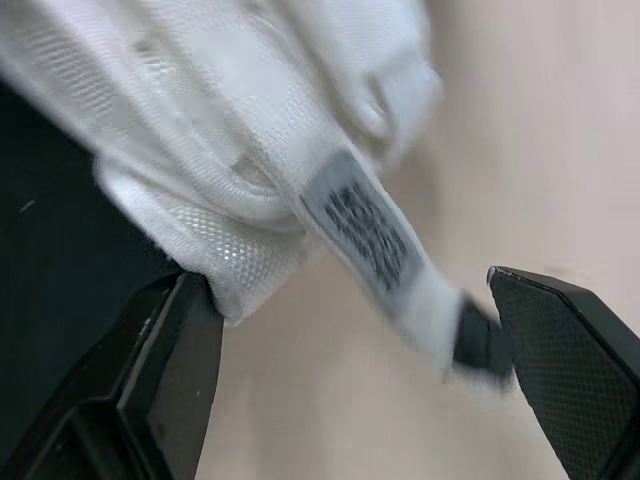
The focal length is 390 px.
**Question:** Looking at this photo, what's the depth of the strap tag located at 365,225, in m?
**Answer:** Maybe 0.086 meters.

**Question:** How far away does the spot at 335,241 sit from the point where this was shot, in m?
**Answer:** About 0.085 meters.

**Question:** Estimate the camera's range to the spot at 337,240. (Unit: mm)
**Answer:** The camera is 85 millimeters from the spot at 337,240.

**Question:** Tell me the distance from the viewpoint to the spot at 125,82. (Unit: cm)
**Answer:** About 7.2 centimeters from the camera.

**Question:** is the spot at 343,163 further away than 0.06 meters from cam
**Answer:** yes

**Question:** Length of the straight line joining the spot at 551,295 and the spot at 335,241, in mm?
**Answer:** My estimate is 45 millimeters.

